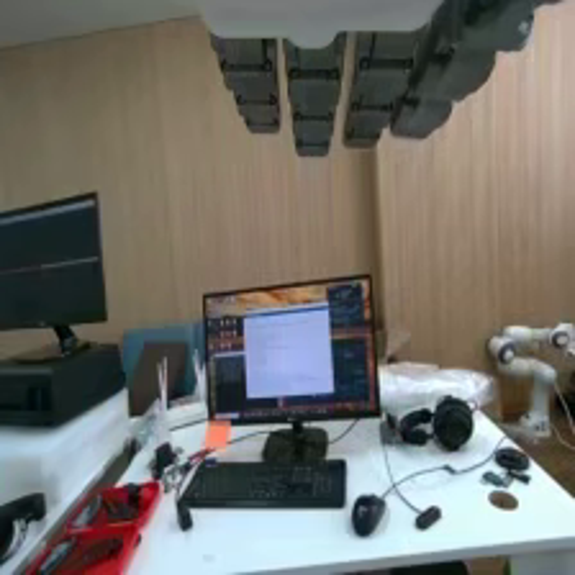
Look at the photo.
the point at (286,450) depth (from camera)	1068 mm.
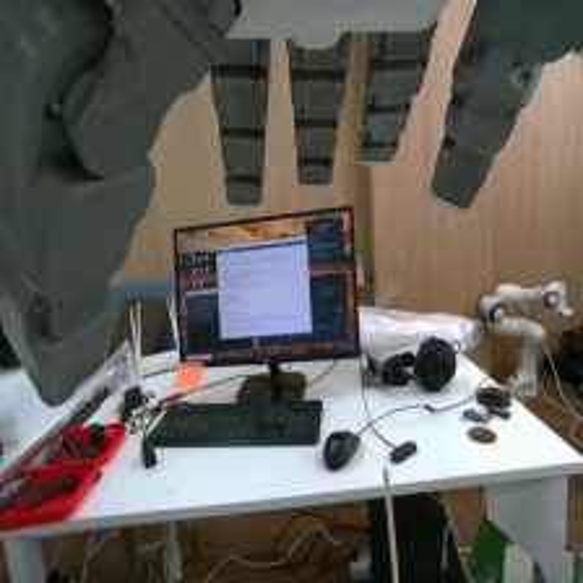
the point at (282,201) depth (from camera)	2661 mm.
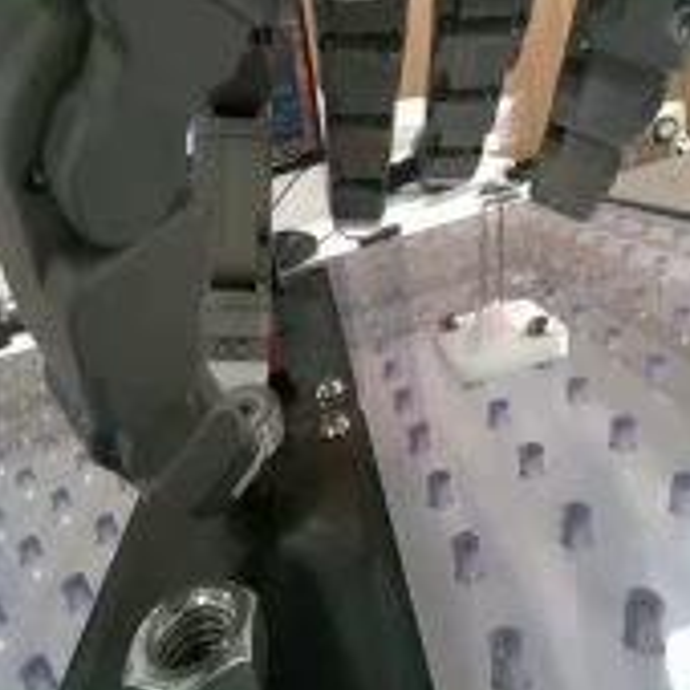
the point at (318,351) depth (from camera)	225 mm.
